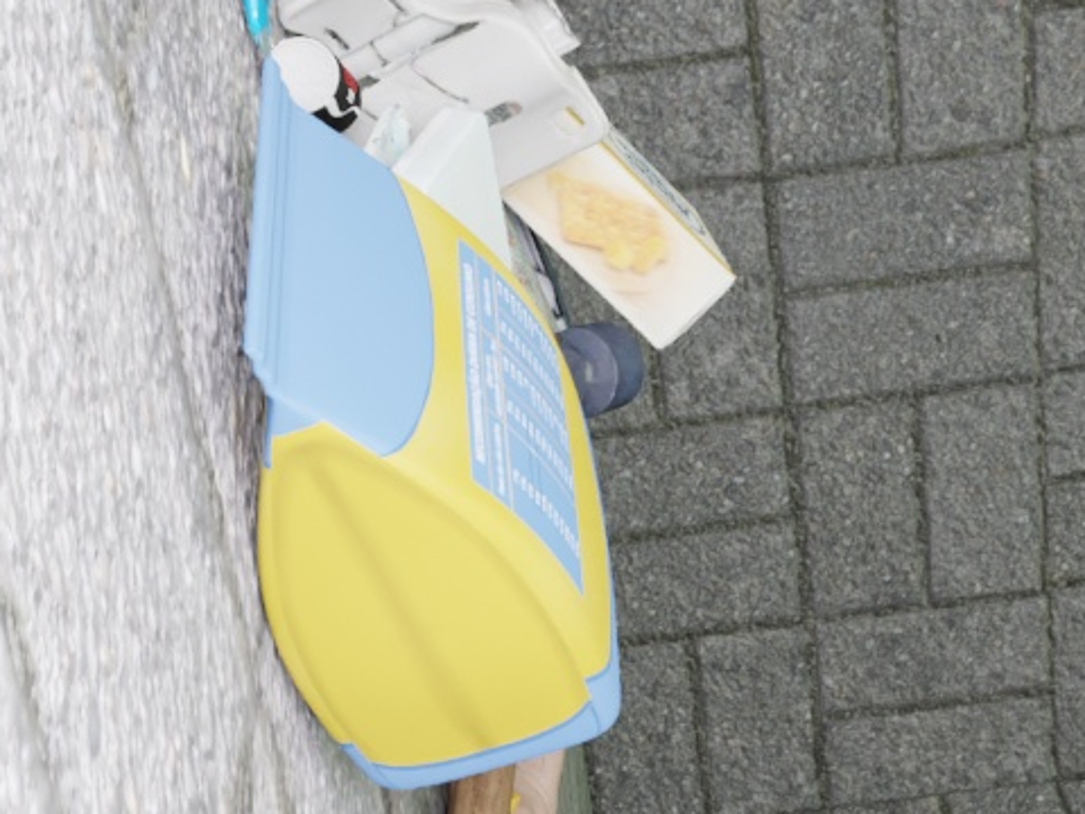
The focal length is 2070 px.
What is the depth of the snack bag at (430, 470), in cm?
69.8
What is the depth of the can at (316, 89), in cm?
84.6
